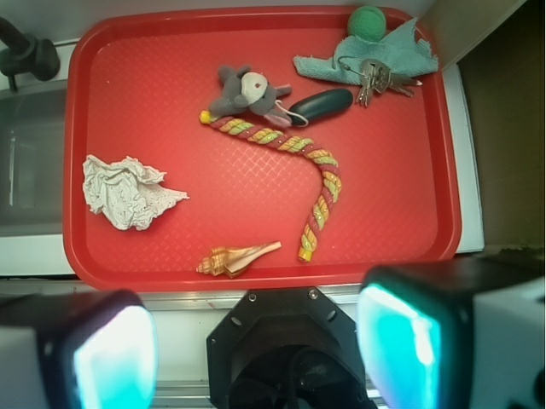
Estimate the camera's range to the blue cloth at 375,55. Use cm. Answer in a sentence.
The scene depth at the blue cloth at 375,55 is 30.3 cm.
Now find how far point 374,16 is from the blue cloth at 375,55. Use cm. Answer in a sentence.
Measured point to point, the blue cloth at 375,55 and point 374,16 are 4.0 cm apart.
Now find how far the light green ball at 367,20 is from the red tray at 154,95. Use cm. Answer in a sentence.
Going straight from the red tray at 154,95 to the light green ball at 367,20 covers 24.5 cm.
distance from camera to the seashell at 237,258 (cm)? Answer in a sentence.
The depth of the seashell at 237,258 is 28.0 cm.
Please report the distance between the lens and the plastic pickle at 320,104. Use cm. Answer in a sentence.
Relative to the camera, the plastic pickle at 320,104 sits at a depth of 29.5 cm.
